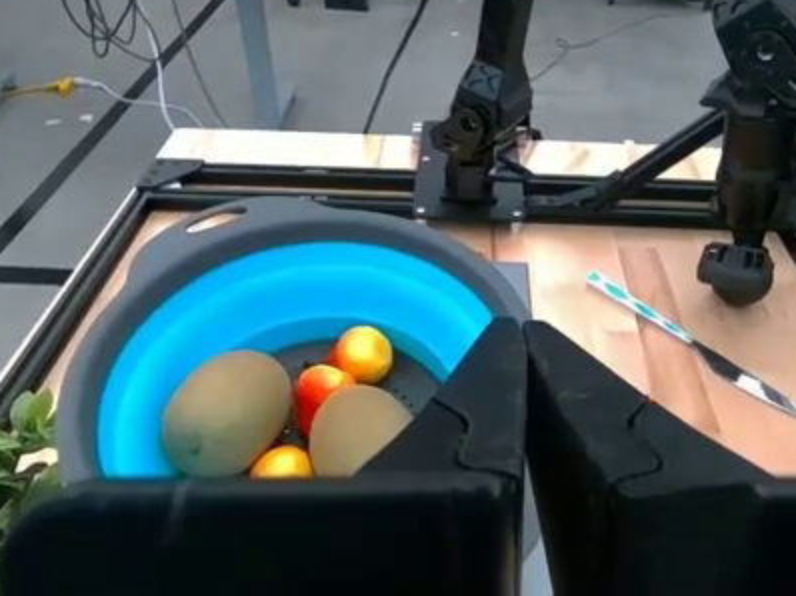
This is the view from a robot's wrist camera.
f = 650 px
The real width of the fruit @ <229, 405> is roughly 6.4 centimeters.
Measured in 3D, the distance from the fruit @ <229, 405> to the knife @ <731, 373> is 46.2 centimeters.
